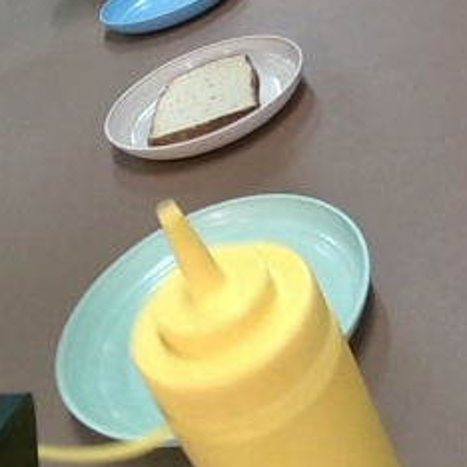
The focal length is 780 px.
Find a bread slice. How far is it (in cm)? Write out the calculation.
Pixel: (218, 92)
Edge pixels: (149, 127), (256, 73)
Size in the image = √((256 − 149)² + (127 − 73)²) = 120 px
True size ≈ 11.2 cm
Depth = focal length × true size / size in the image = 780 × 11.2 / 120 = 72.8 cm
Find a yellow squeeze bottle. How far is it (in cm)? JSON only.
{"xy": [244, 358], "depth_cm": 20.8}
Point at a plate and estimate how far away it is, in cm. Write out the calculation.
Pixel: (274, 54)
Edge pixels: (110, 140), (302, 58)
Size in the image = √((302 − 110)² + (140 − 58)²) = 209 px
True size ≈ 19.6 cm
Depth = focal length × true size / size in the image = 780 × 19.6 / 209 = 73.1 cm
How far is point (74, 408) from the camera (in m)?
0.421
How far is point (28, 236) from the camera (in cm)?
64.8
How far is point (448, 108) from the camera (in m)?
0.615
